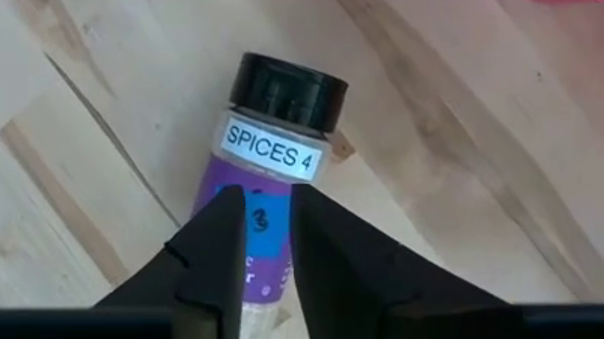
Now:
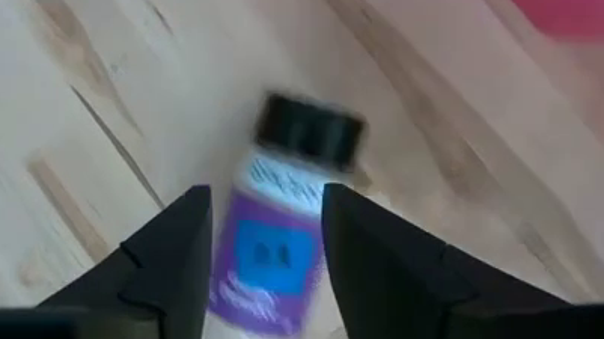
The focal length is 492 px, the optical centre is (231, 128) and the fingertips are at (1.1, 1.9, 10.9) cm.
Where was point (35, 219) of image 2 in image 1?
[9, 187]
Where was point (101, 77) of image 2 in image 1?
[75, 41]
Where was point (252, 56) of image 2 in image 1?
[231, 17]
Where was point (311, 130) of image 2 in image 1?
[288, 90]
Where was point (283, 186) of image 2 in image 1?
[261, 148]
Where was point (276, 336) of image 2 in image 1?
[255, 301]
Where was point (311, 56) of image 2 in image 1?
[291, 19]
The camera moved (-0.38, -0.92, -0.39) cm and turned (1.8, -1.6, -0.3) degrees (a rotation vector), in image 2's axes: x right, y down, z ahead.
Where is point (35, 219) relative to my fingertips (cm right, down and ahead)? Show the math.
Same point in image 1: (9, 187)
Lens distortion: small
Without the rotation = (9, 187) rotated by (-1.8, 1.6, 0.3) degrees = (24, 201)
Shift in y = 201 - 219 = -18 px
Pixels from centre = 201 - 128 = 73 px
Depth = (focal length * move down - pixels from centre * move ahead) / shift = (492 * (-0.92) - 73 * (-0.39)) / (-18) = (-452.64 - (-28.47)) / (-18) = -424.17 / (-18) = 23.6 cm
Right of the camera = (x - centre x) * depth / focal length = (35 - 231) * 23.6 / 492 = -9.4 cm
Down from the camera = (y - centre y) * depth / focal length = (219 - 128) * 23.6 / 492 = 4.4 cm
Offset = (right, down, depth) - fingertips = (-9.4, 4.4, 23.6) - (1.1, 1.9, 10.9) = (-10.5, 2.5, 12.7) cm
Between the fingers? no
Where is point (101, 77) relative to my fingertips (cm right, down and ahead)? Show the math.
Same point in image 1: (75, 41)
Lens distortion: small
Without the rotation = (75, 41) rotated by (-1.8, 1.6, 0.3) degrees = (91, 57)
Shift in y = 57 - 77 = -20 px
Pixels from centre = 57 - 128 = -71 px
Depth = (focal length * move down - pixels from centre * move ahead) / shift = (492 * (-0.92) - (-71) * (-0.39)) / (-20) = (-452.64 - 27.69) / (-20) = -480.33 / (-20) = 24.0 cm
Right of the camera = (x - centre x) * depth / focal length = (101 - 231) * 24.0 / 492 = -6.3 cm
Down from the camera = (y - centre y) * depth / focal length = (77 - 128) * 24.0 / 492 = -2.5 cm
Offset = (right, down, depth) - fingertips = (-6.3, -2.5, 24.0) - (1.1, 1.9, 10.9) = (-7.4, -4.4, 13.1) cm
Between the fingers? no
